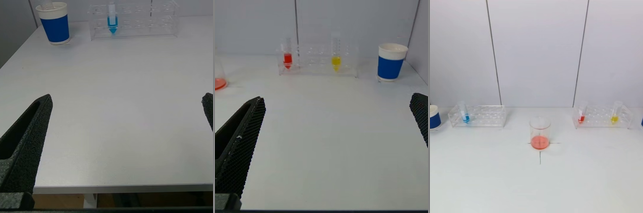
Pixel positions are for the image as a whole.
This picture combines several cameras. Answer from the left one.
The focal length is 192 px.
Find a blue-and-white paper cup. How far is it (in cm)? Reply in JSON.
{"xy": [54, 23], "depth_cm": 48.0}
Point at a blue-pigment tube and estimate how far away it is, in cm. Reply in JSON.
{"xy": [112, 18], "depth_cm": 51.0}
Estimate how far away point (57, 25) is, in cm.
48.6
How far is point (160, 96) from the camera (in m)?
0.331
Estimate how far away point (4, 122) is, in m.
0.306
